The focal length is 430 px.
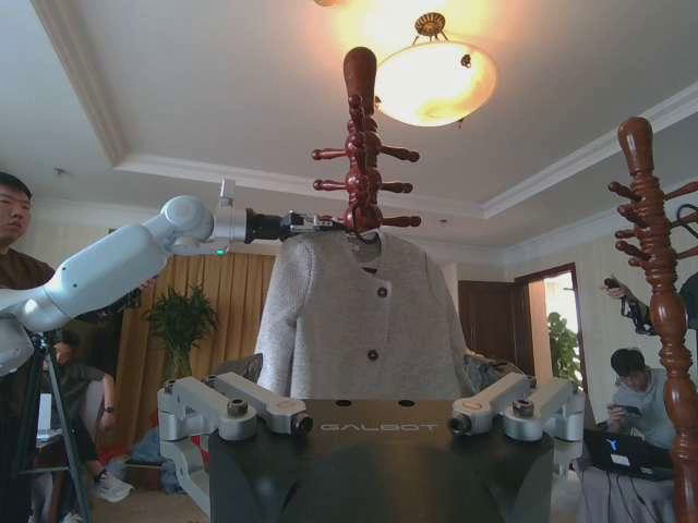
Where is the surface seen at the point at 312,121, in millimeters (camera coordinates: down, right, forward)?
(-999, -219, 2971)

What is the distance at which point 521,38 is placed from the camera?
2.146 metres

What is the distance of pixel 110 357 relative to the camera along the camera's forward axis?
175.35 inches

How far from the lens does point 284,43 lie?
2.250 metres

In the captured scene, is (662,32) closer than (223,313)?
Yes

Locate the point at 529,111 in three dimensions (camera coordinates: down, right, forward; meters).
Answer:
(-0.997, 1.205, 2.759)

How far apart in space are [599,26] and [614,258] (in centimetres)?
262.6

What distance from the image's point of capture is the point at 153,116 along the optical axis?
2.963 meters

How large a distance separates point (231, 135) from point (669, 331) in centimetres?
290.8

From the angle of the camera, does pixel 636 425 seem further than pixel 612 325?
No

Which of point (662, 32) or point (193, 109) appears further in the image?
point (193, 109)

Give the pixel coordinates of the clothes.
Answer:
[365,316]

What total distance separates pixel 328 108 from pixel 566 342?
145.07 inches

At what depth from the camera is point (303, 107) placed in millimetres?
2813

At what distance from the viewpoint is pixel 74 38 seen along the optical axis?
224.5 centimetres

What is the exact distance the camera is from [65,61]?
89.48 inches

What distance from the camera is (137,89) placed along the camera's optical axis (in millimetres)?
2676

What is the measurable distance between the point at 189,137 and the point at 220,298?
7.675ft
